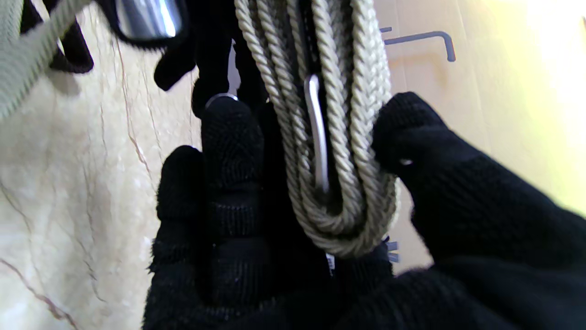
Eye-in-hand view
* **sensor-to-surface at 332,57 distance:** 8.1 cm
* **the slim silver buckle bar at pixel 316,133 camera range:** 8.6 cm
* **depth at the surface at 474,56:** 38.9 cm
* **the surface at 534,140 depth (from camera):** 33.6 cm
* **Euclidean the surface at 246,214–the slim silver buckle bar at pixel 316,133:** 3.6 cm
